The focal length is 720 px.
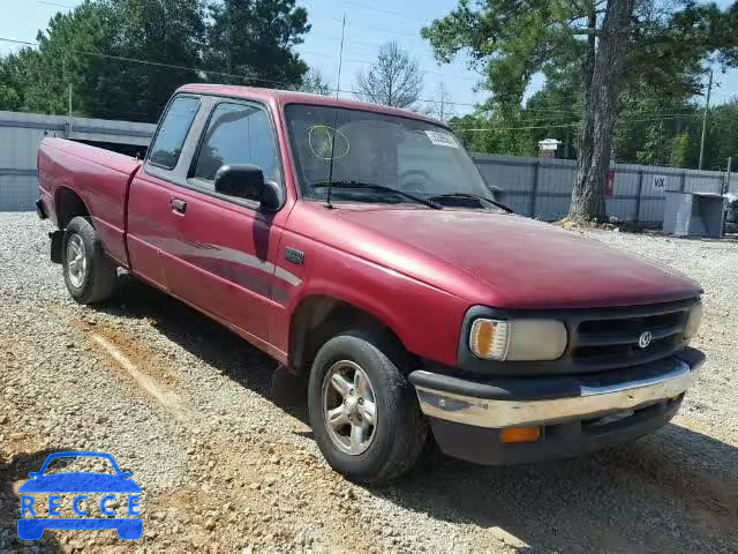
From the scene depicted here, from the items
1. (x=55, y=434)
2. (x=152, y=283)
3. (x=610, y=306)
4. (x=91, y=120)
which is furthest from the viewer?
(x=91, y=120)

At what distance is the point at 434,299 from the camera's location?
308 centimetres

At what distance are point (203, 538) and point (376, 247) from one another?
4.91 feet

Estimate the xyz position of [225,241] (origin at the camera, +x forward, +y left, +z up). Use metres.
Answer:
(4.32, 0.87, 0.21)

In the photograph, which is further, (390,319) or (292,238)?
(292,238)

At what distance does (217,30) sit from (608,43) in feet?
94.5

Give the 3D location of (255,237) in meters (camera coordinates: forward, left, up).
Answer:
(4.09, 0.65, 0.23)

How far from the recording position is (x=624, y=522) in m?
3.52

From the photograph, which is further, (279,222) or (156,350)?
(156,350)

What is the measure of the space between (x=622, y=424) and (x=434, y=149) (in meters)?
2.31

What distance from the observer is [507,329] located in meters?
2.93

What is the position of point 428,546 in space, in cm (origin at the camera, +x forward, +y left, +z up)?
(315, -26, -119)

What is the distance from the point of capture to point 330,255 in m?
3.59

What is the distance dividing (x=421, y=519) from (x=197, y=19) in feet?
145

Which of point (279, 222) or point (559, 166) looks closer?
point (279, 222)

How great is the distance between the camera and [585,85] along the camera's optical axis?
72.6 ft

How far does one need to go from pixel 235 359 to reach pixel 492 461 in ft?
8.91

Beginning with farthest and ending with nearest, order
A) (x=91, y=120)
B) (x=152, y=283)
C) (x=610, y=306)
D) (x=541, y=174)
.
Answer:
(x=541, y=174), (x=91, y=120), (x=152, y=283), (x=610, y=306)

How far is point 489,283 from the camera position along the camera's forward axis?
303cm

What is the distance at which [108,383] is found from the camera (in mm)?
4574

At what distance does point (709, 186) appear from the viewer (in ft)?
103

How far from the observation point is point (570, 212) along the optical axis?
71.4 ft

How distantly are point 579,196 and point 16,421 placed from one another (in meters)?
19.8
